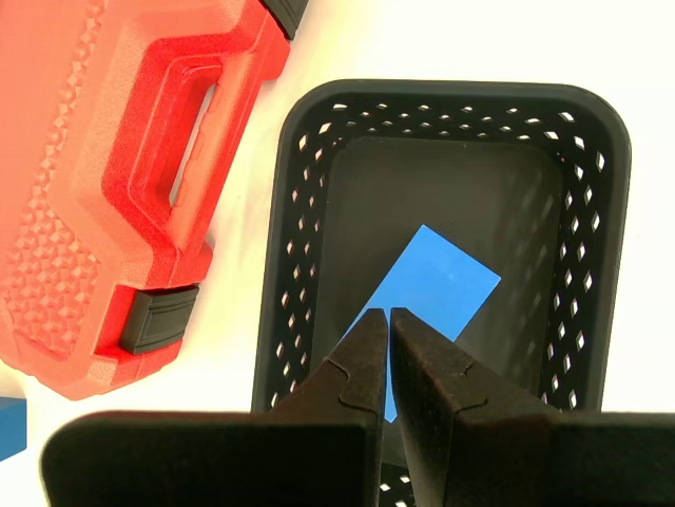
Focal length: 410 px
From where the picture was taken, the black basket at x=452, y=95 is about 17 cm away.
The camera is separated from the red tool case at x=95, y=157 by 20 cm.
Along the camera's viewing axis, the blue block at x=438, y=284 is 17 cm out.
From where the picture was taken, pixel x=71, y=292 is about 20 cm away.
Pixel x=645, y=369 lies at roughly 20 cm from the camera.
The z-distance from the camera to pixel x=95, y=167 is 20 cm.
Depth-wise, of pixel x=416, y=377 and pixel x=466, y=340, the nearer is pixel x=416, y=377.
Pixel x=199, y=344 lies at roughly 25 cm from the camera.
